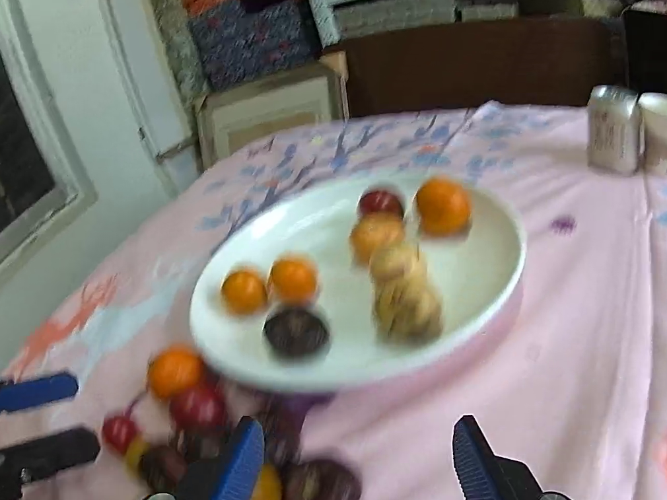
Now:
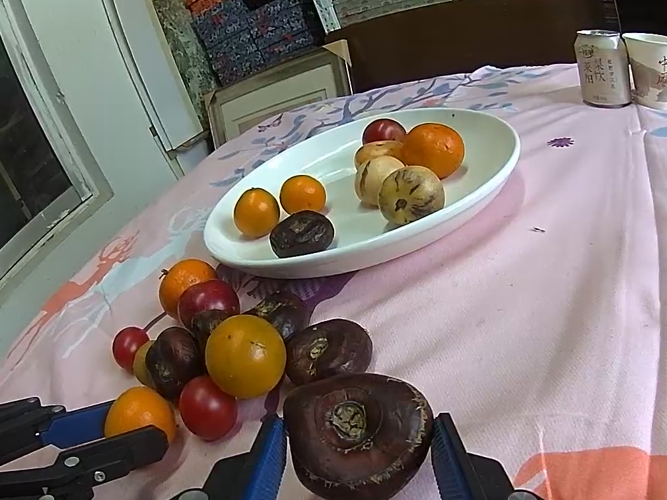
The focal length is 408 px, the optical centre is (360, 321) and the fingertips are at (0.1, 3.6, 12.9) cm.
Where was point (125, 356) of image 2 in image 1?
[116, 443]
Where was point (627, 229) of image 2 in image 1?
[622, 364]
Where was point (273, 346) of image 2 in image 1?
[266, 481]
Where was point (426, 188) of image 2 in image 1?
[424, 309]
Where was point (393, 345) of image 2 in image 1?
[381, 479]
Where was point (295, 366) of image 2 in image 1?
out of view
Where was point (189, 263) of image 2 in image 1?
[177, 354]
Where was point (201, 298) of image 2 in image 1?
[191, 404]
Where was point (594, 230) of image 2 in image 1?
[588, 362]
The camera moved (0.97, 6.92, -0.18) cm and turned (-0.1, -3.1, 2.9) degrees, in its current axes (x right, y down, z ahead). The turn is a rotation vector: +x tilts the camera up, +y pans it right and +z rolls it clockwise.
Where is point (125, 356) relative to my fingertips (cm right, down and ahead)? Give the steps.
In image 1: (116, 443)
Lens distortion: too large to triangulate
Estimated depth ≈ 24.6 cm
Right of the camera ≈ -16.1 cm
Down from the camera ≈ 2.4 cm
From the fingertips = (right, down, depth) - fingertips = (-16.1, 2.4, 24.6) - (0.1, 3.6, 12.9) = (-16.2, -1.2, 11.7) cm
Would the fingertips close on that exact spot? no
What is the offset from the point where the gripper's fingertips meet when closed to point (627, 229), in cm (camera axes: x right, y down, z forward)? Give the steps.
In image 1: (622, 364)
Lens distortion: too large to triangulate
Estimated depth ≈ 20.1 cm
Right of the camera ≈ 16.0 cm
Down from the camera ≈ -5.5 cm
From the fingertips = (right, down, depth) - fingertips = (16.0, -5.5, 20.1) - (0.1, 3.6, 12.9) = (15.9, -9.1, 7.2) cm
Would the fingertips close on that exact spot? no
